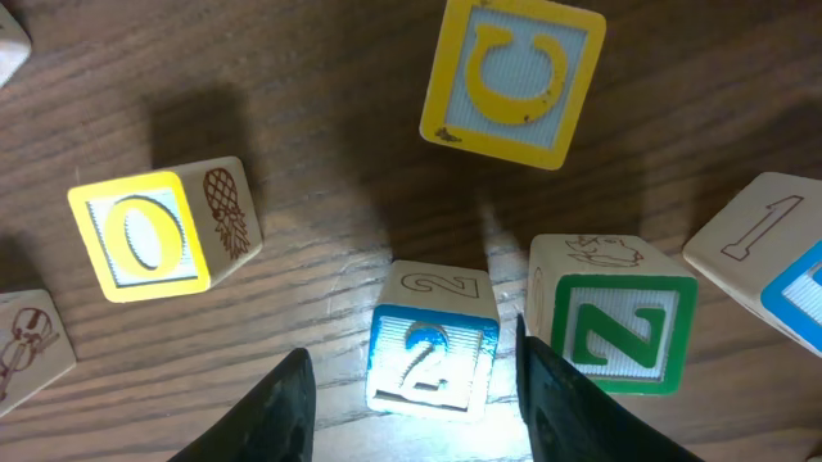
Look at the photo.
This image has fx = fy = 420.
Input: how far should the hand go to the side and up or down to be in front of the block at (x=167, y=220)
(Unit: inches) Tell me briefly.
Output: Move the gripper 2.2in left and 1.3in up.
Input: In the photo, does the cube at (x=612, y=293) appear to the left of the hand? (Y/N)
Output: N
Input: The cube at (x=612, y=293): does the gripper go up or down in its camera picture to point straight at it? Tell me briefly.
Output: Up, as the camera sees it.
Input: How far forward, along the gripper's axis, is the block at (x=167, y=220) from the tips of the jaws, in inches? Tell me briefly.
Output: The block at (x=167, y=220) is 0.6in ahead.
